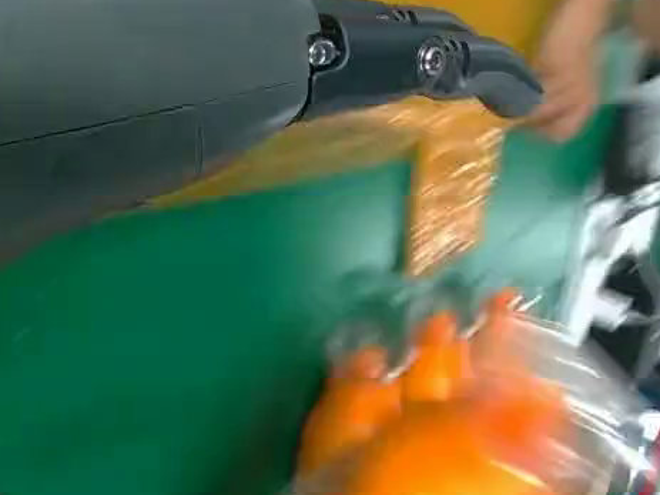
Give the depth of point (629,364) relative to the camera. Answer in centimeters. 98.5 centimeters
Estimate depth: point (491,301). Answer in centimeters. 61.2 centimeters
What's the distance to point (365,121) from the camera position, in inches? 15.5 inches
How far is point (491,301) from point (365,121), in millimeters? 294 millimeters
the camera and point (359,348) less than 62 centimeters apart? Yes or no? yes
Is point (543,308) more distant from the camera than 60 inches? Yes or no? no
